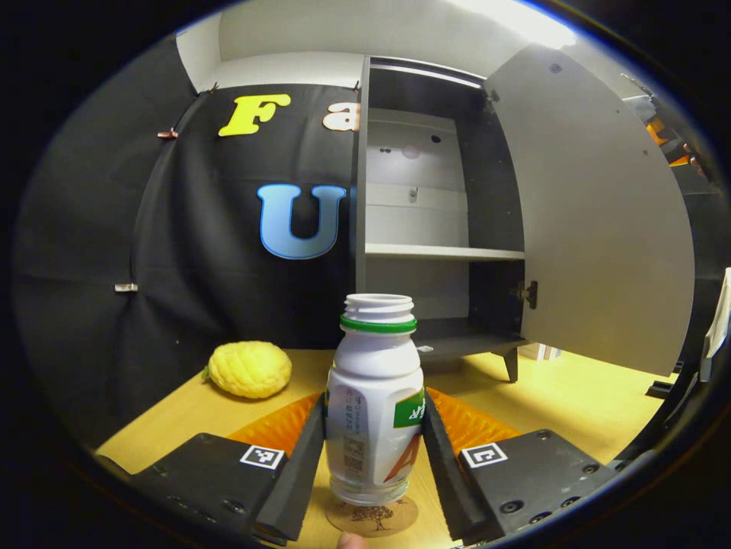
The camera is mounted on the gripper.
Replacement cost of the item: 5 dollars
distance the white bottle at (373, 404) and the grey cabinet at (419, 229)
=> 65.7 cm
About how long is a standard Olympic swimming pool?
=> 50 metres
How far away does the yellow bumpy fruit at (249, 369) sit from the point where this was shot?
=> 40.8 cm
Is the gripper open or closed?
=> Closed around an object
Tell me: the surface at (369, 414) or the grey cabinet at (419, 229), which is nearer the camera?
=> The surface at (369, 414)
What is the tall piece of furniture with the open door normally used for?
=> Storing things
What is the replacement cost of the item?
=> 5 dollars
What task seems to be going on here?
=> Picking up or placing a bottle
